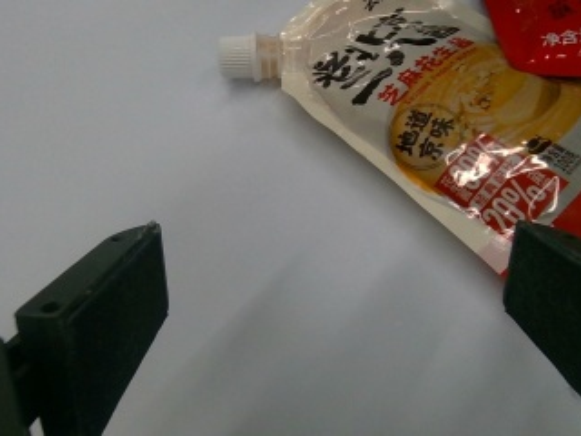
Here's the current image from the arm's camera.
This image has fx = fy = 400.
Distance of the spot at pixel 400,198 from the lens?
140 mm

What's the distance to the spot at pixel 78,275 from the camera position?
71 mm

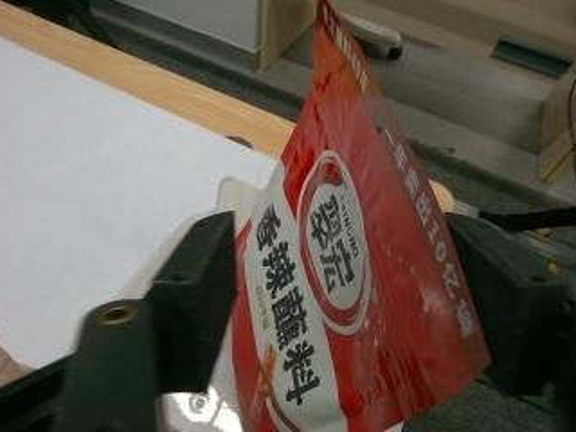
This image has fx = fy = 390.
Distance of the spot at pixel 105,206 from the lens?
353 mm

What's the distance to the spot at pixel 233,123 from the camera position?
471 mm

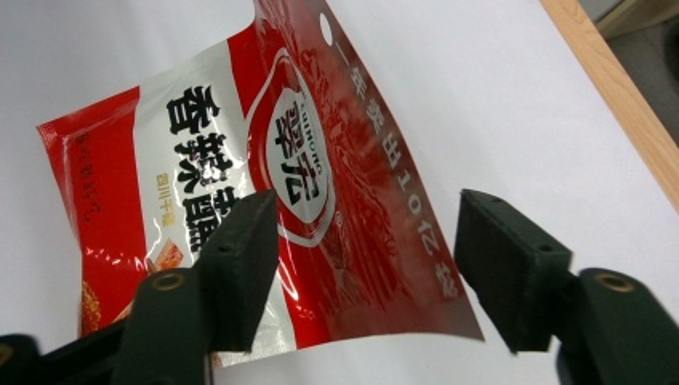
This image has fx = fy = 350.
Distance of the spot at pixel 87,109 from the lens?
195 mm

What's the distance to the spot at pixel 500,50 from the camera position?
312 mm

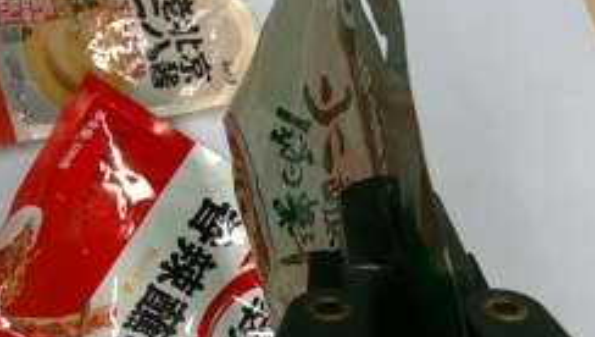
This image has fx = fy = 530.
Distance of the spot at pixel 235,1 from the lens?
327 mm

What's the distance to the spot at pixel 513,277 from the camera position?
336 mm

